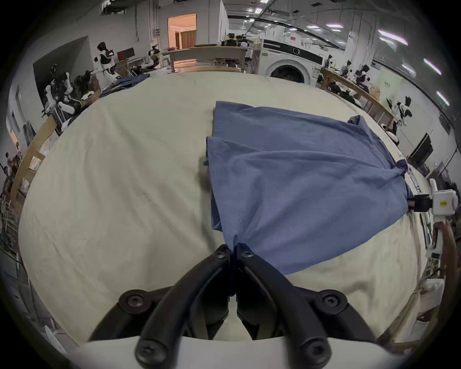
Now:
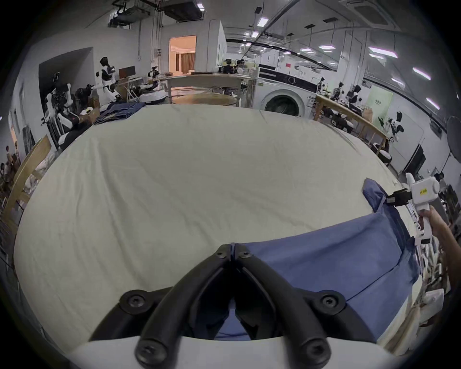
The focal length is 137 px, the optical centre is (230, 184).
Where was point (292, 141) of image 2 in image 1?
[295, 98]
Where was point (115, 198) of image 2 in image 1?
[126, 137]
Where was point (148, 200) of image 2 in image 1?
[159, 133]
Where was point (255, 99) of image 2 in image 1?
[260, 69]
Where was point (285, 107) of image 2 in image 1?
[291, 78]
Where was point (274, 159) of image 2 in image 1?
[278, 107]
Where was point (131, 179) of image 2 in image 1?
[143, 122]
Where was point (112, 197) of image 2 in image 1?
[124, 137]
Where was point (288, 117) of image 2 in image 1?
[293, 83]
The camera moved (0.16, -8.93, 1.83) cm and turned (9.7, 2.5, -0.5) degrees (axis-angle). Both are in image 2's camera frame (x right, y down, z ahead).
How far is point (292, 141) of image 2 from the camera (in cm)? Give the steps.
Match in image 1: (295, 98)
Lens distortion: too large to triangulate
Depth by eye ~ 45.8 cm
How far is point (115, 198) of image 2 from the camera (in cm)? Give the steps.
Match in image 1: (126, 137)
Lens distortion: too large to triangulate
Depth by eye ~ 20.9 cm
